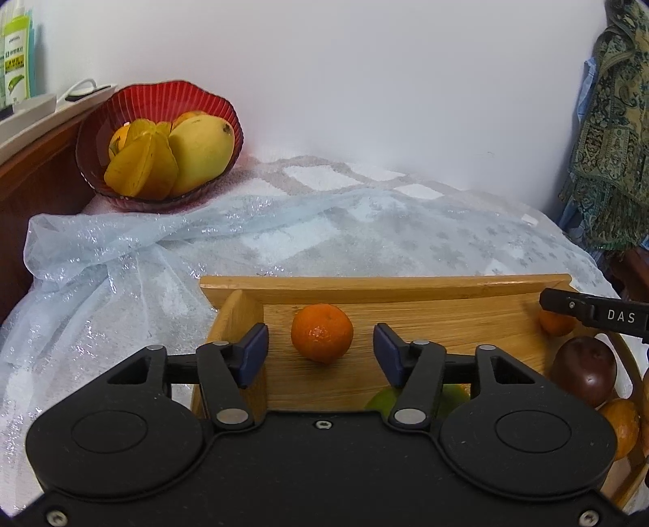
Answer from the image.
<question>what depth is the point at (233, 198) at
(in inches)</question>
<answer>Around 11.6 inches</answer>
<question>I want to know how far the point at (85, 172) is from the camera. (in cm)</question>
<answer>Around 25.0 centimeters</answer>
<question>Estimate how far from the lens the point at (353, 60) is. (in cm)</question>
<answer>Around 40.7 centimeters</answer>
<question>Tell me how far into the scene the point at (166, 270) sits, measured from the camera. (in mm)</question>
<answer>Around 217 millimeters</answer>
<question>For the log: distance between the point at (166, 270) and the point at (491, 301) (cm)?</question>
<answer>Around 28.0 centimeters</answer>
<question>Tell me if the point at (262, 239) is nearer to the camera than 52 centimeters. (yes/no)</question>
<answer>Yes</answer>
